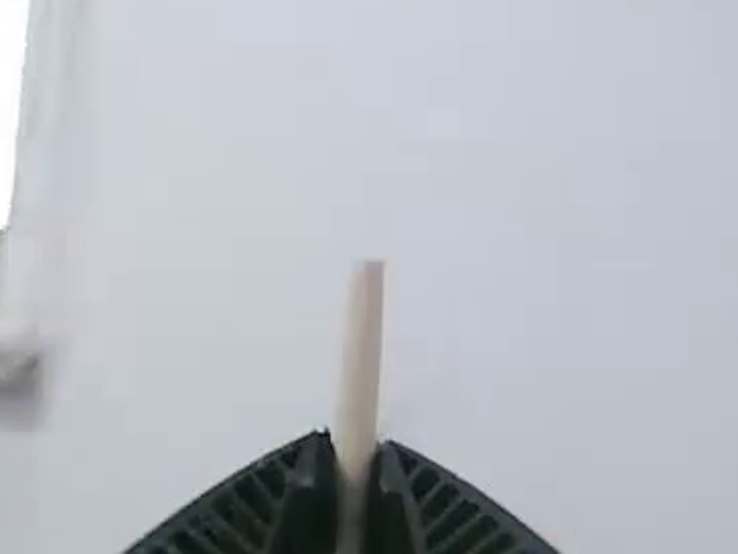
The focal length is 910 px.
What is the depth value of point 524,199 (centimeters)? Roughly 50.3 centimeters.
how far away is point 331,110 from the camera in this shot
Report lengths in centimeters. Roughly 56.7 centimeters.
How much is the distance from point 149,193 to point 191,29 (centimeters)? Roughly 11.5 centimeters.
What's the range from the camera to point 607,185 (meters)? Roughly 0.481 meters.
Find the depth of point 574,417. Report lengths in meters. Roughly 0.487 meters.
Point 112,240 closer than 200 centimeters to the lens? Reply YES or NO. YES.
